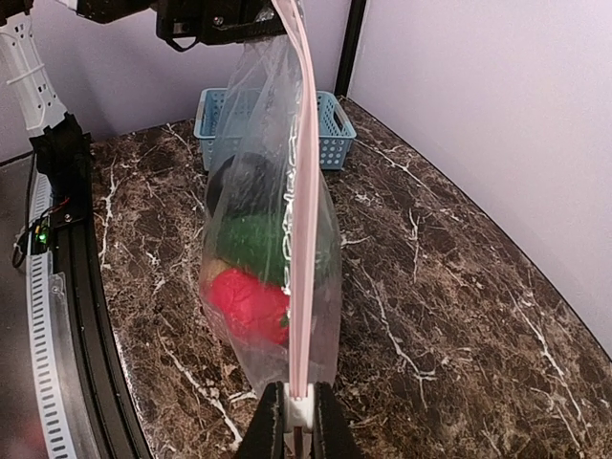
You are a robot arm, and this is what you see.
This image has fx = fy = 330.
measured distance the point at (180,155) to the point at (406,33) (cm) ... 60.5
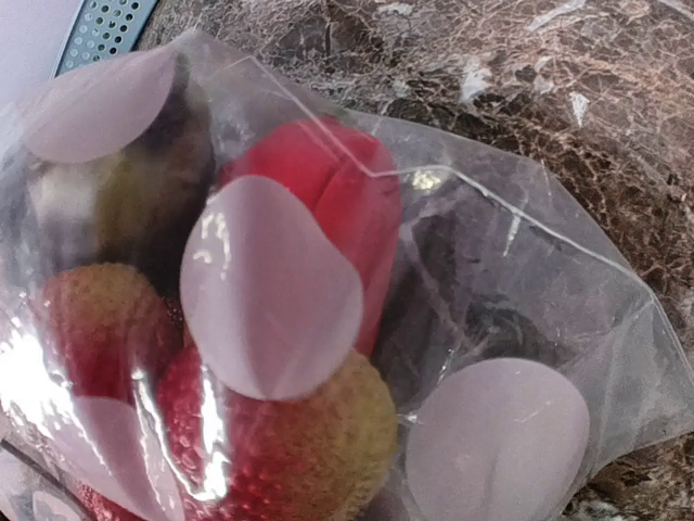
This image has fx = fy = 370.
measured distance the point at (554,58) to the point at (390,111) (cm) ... 5.3
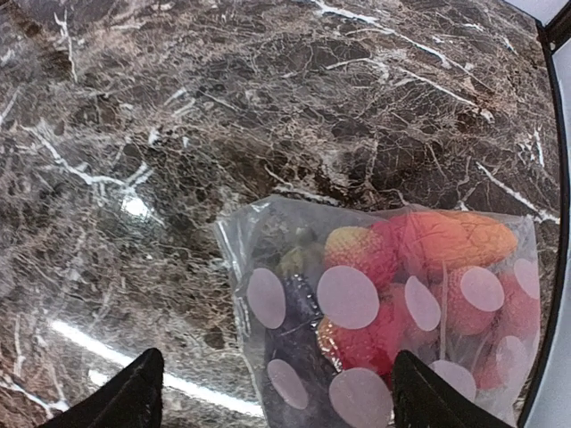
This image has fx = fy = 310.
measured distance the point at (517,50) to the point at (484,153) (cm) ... 17.5
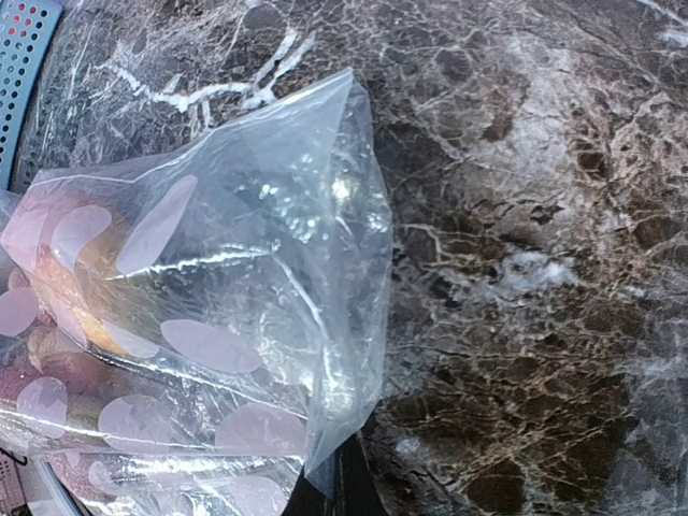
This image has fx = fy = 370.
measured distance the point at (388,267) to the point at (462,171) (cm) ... 2.9
